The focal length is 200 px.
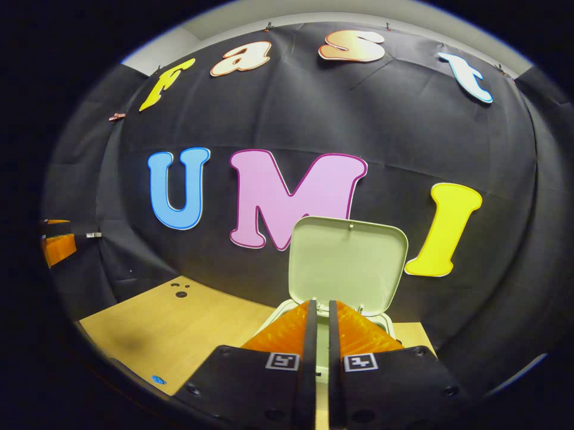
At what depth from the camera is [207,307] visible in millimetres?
638

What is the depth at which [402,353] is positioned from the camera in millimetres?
50

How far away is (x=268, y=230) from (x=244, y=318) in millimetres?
409

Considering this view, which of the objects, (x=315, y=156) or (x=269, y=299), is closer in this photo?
(x=315, y=156)

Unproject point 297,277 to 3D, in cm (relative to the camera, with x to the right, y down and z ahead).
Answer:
(1.5, 12.4, 32.0)

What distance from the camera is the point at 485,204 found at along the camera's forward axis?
0.941 feet

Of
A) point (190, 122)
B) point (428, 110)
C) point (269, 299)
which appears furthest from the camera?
point (269, 299)

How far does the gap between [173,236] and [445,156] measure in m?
0.93

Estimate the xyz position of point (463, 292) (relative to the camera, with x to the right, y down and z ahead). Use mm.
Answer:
(548, 286, 361)

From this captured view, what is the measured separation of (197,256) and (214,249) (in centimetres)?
12.0

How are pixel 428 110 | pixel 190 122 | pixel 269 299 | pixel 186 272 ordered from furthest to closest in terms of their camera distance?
pixel 186 272, pixel 269 299, pixel 190 122, pixel 428 110

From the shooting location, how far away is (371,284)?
10.66 inches

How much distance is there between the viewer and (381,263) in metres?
0.26

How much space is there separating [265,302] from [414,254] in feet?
1.87

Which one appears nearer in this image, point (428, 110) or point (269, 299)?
point (428, 110)

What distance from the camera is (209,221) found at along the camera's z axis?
57.8 cm

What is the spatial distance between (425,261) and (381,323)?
0.855 feet

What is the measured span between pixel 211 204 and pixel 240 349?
1.776 ft

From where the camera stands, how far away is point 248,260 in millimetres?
584

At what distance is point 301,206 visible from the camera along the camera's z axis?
18.34 inches

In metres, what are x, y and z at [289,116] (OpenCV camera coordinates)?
(-0.006, -0.282, 0.424)

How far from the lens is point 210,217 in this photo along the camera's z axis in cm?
57.1
